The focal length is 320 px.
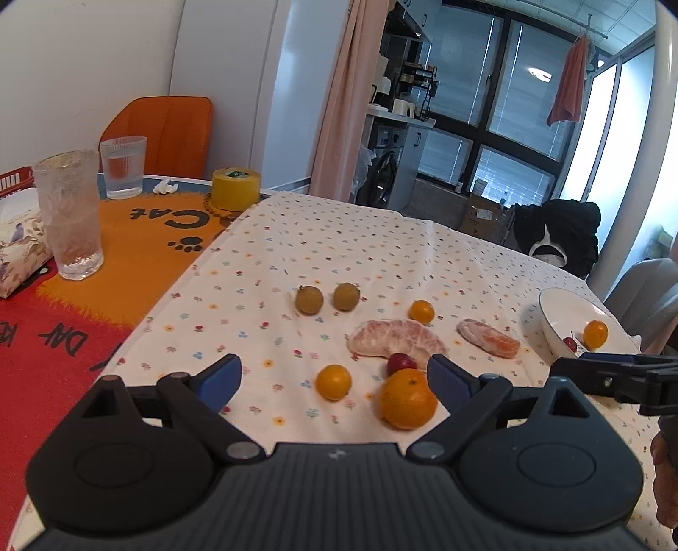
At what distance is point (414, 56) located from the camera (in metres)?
2.261

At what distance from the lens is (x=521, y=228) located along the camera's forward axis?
114.0cm

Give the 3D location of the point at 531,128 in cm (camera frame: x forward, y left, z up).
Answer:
(210.3, -169.0, 134.5)

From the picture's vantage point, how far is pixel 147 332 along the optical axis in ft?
0.715

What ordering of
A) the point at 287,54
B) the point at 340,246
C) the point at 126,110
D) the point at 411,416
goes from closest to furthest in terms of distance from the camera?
the point at 411,416
the point at 340,246
the point at 287,54
the point at 126,110

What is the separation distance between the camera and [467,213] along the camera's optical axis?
7.806 feet

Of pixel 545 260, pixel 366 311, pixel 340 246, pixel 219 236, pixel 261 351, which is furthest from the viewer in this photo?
pixel 545 260

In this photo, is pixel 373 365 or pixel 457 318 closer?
pixel 373 365

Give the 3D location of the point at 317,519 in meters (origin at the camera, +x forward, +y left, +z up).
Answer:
(0.042, 0.003, -0.039)

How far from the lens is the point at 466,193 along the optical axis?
2.590 metres

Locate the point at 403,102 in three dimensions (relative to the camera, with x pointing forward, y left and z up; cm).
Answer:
(177.2, -43.8, 117.0)

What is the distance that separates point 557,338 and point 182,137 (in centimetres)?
106.6

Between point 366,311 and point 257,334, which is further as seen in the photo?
point 366,311

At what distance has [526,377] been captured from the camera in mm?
266

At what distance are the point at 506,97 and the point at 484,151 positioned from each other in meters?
0.556

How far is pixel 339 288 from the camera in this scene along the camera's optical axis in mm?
299

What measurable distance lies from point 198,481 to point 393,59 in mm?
3061

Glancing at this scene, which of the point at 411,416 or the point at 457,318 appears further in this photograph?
the point at 457,318

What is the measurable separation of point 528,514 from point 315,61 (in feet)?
3.814

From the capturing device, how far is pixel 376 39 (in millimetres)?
990

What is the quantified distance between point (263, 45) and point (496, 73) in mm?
2344

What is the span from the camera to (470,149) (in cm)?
246.1

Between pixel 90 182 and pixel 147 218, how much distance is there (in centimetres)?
16.0
